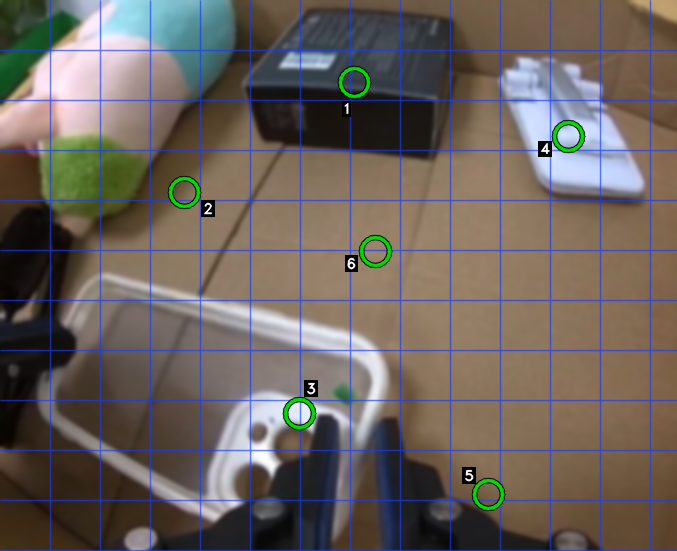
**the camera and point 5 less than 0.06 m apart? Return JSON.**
{"answer": false}

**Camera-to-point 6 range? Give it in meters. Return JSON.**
{"answer_m": 0.185}

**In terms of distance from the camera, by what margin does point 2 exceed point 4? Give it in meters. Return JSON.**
{"answer_m": 0.047}

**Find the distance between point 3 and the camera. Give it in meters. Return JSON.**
{"answer_m": 0.141}

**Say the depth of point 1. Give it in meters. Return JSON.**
{"answer_m": 0.187}

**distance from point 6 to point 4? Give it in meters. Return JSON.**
{"answer_m": 0.117}

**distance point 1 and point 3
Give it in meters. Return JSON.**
{"answer_m": 0.152}

